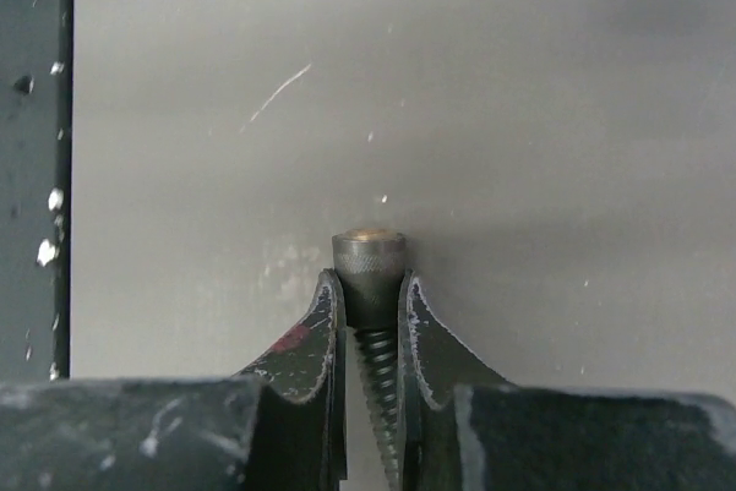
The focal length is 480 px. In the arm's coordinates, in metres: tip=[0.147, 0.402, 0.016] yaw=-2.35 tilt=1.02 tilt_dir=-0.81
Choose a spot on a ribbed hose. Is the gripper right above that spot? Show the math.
Ribbed hose: at (377, 378)
Going straight down, the gripper lands at: (379, 287)
Error right in the image ≈ 0.000 m
Error up in the image ≈ -0.027 m
Image right, in the arm's axes = (cos(yaw), sin(yaw)) = (cos(-2.35), sin(-2.35)) = (-0.703, -0.711)
Image up, in the arm's axes = (-sin(yaw), cos(yaw)) = (0.711, -0.703)
Move = error right · image right + error up · image up = 0.000 · (-0.703, -0.711) + (-0.027) · (0.711, -0.703) = (-0.019, 0.019) m
New position = tip + move = (0.147, 0.402) + (-0.019, 0.019) = (0.128, 0.421) m
Distance to move = √((-0.019)² + 0.019²) = 0.027 m
Lined up (within 0.02 m)? 0.027 ≥ 0.02, so no
